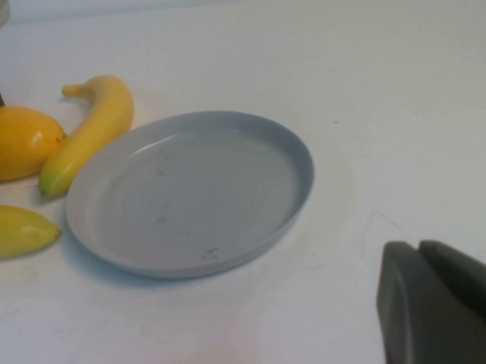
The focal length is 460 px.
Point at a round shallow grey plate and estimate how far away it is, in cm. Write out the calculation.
Position in the image: (191, 195)
Edge pixels: (68, 217), (313, 173)
Apparent size = sqrt((313 - 68)**2 + (217 - 173)**2) = 249 px
True size ~ 18.7 cm
Distance = focal length * true size / apparent size = 460 * 18.7 / 249 = 34.5 cm
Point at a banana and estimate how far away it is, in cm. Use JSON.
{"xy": [108, 119], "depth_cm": 42.3}
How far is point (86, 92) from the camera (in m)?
0.51
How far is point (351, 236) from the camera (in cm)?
31.3
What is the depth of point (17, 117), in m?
0.40
